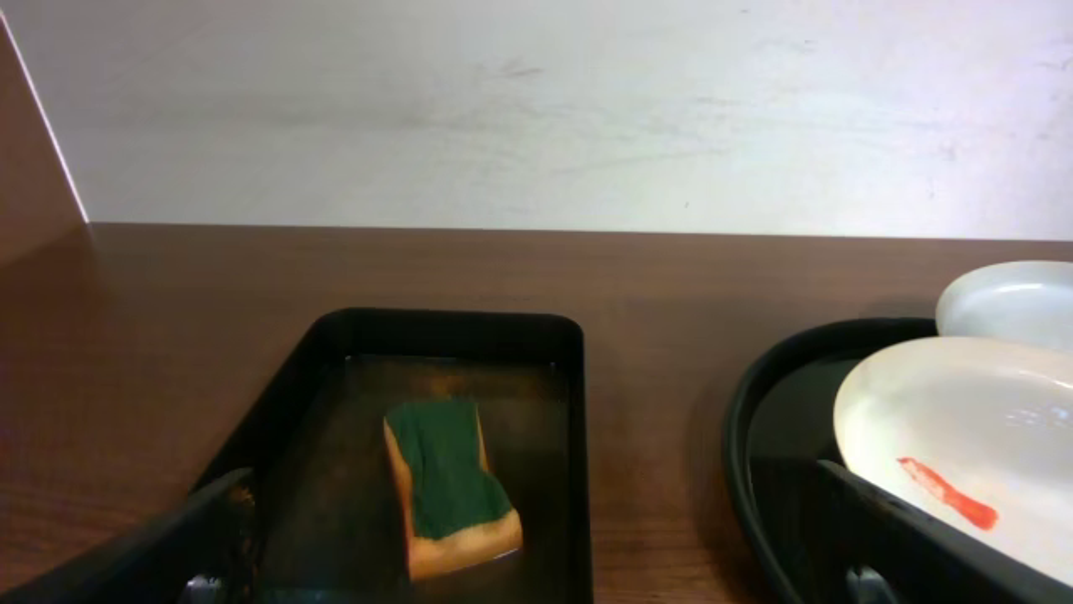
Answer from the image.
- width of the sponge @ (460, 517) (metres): 0.049
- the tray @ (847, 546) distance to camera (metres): 0.080
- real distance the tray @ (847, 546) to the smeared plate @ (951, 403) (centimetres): 34.7
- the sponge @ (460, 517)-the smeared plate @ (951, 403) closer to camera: sponge
